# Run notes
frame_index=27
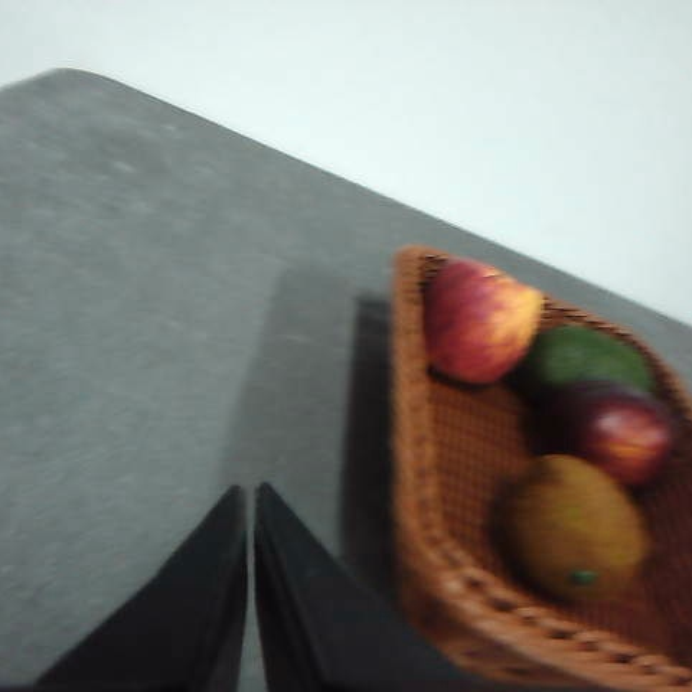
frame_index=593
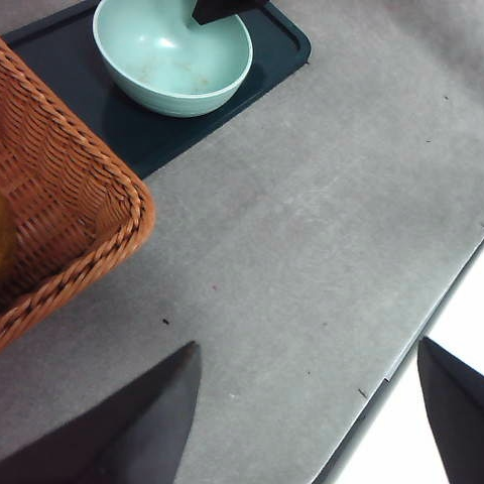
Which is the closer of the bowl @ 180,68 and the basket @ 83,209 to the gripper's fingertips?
basket
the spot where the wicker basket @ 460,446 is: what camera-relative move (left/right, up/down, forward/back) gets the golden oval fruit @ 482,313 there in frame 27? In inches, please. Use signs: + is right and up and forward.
[-0.7, -2.9, -0.7]
